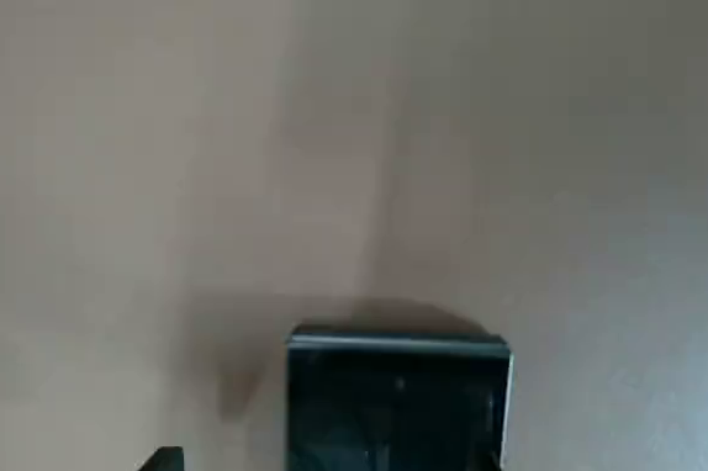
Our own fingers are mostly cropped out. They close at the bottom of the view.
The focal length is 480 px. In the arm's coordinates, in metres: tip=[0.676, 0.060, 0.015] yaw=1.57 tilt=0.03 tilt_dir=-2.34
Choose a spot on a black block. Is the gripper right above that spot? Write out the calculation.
Black block: pixel (381, 428)
Spot straight below the gripper: (328, 455)
Gap right in the image ≈ 0.017 m
Gap up in the image ≈ 0.011 m
Image right, in the arm's axes = (cos(yaw), sin(yaw)) = (cos(1.57), sin(1.57)) = (0.001, 1.000)
Image up, in the arm's axes = (-sin(yaw), cos(yaw)) = (-1.000, 0.001)
Move = gap right × image right + gap up × image up = 0.017 × (0.001, 1.000) + 0.011 × (-1.000, 0.001) = (-0.011, 0.017) m
Target = tip + move = (0.676, 0.060) + (-0.011, 0.017) = (0.665, 0.077) m
Length of the move = √((-0.011)² + 0.017²) = 0.02025 m
Lined up (within 0.02 m)? 0.02025 ≥ 0.02, so no
